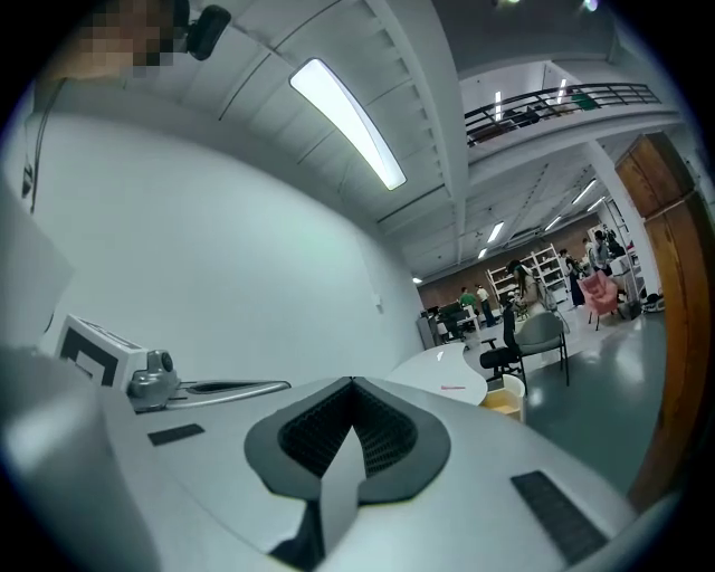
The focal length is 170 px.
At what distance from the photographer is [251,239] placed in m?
0.641

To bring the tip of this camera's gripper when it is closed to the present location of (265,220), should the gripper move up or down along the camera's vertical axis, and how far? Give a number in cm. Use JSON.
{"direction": "up", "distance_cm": 41.1}

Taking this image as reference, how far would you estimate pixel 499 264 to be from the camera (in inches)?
163.05

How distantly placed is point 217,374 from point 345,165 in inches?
67.95

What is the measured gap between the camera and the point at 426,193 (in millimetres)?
1996

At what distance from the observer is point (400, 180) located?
1.255 m

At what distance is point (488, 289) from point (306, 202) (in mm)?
5605

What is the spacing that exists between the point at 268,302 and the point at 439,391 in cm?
85.5

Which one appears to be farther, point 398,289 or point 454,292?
point 454,292

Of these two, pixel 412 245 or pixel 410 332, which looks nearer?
pixel 410 332

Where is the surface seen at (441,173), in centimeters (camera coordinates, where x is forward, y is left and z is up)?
(166.0, -106.2, 145.8)

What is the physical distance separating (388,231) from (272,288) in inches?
83.18

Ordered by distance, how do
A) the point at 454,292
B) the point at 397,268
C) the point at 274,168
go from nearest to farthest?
the point at 274,168
the point at 397,268
the point at 454,292

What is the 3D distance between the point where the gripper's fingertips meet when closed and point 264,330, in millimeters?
568

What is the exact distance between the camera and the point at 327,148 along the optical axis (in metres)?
1.115

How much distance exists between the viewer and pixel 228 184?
0.596m

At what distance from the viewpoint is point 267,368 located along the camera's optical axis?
52.6cm

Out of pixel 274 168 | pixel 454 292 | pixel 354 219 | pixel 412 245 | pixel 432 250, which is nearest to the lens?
pixel 274 168

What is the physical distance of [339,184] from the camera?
1534 mm

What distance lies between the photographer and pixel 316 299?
848mm

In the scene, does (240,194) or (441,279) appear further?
(441,279)

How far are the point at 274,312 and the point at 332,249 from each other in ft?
2.138

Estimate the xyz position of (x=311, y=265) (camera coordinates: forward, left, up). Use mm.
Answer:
(906, 235, 159)

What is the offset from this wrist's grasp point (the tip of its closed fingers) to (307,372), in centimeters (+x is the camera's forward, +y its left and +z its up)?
(54.5, 18.3, -27.0)

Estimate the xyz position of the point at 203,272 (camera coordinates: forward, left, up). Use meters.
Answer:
(0.445, 0.490, 0.073)

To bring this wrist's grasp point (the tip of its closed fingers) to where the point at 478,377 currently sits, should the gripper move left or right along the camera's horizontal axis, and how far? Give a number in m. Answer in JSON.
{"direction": "right", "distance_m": 0.612}

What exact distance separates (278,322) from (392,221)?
2.218 m
